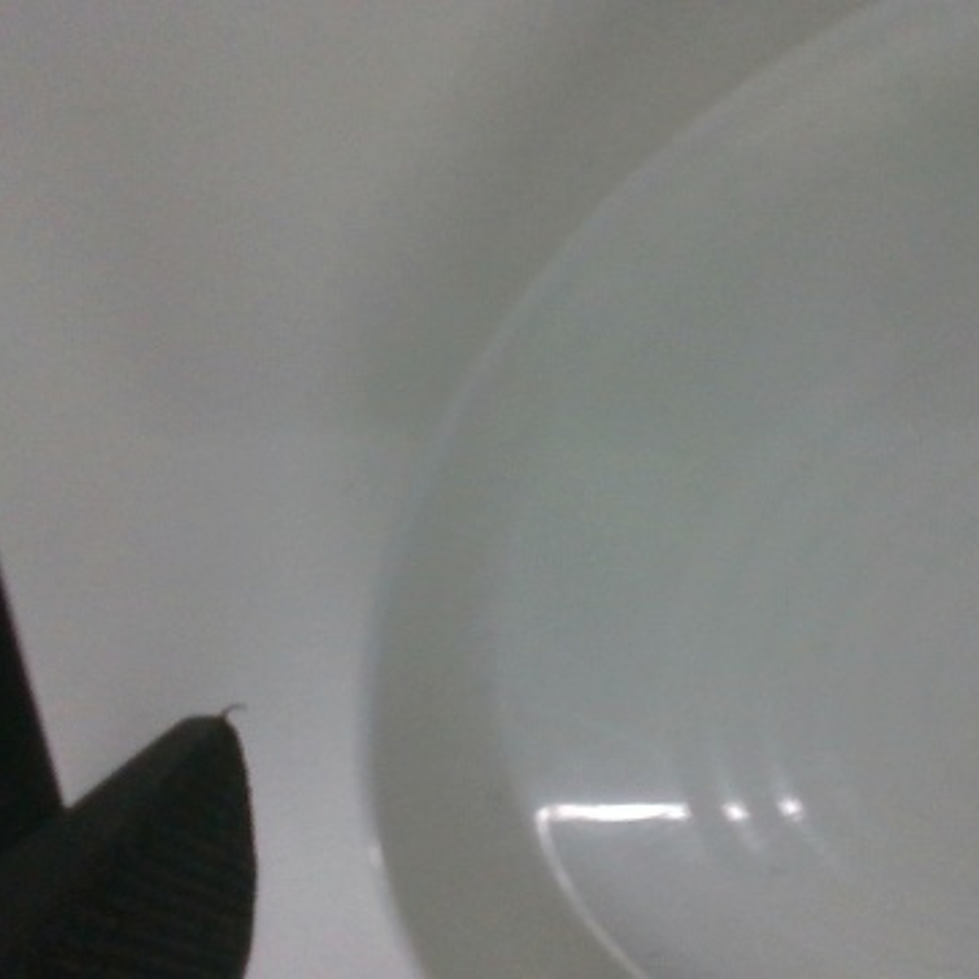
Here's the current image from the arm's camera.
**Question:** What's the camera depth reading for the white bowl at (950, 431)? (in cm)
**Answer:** 14.6 cm.

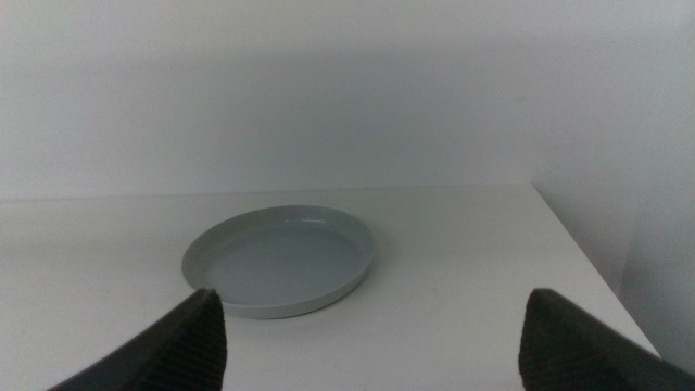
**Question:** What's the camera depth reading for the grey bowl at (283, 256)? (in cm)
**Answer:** 50.0 cm.

